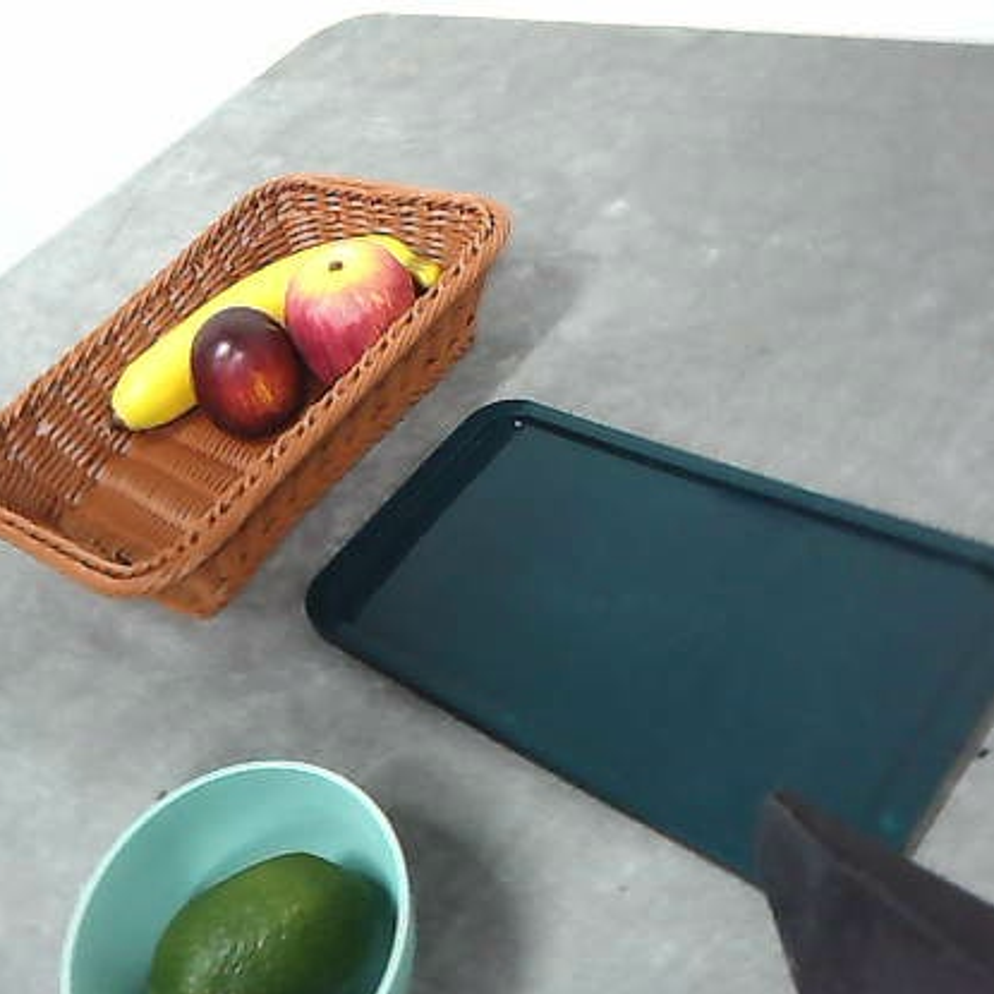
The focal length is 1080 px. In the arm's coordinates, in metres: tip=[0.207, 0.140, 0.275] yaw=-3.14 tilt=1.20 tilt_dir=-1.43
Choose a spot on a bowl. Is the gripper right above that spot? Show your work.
Bowl: pixel (113, 935)
Spot straight below the gripper: below the picture
Offset right in the picture: about -0.164 m
Offset up in the picture: about 0.115 m
Picture right, in the arm's axes = (cos(yaw), sin(yaw)) = (cos(-3.14), sin(-3.14)) = (-1.000, -0.002)
Picture up, in the arm's axes = (-sin(yaw), cos(yaw)) = (0.002, -1.000)
Move = offset right * picture right + offset up * picture up = -0.164 * (-1.000, -0.002) + 0.115 * (0.002, -1.000) = (0.164, -0.115) m
Goal = tip + move = (0.207, 0.140) + (0.164, -0.115) = (0.371, 0.025) m
Distance to move = sqrt(0.164^2 + (-0.115)^2) = 0.200 m
Lined up (within 0.02 m)? 0.200 >= 0.02, so no
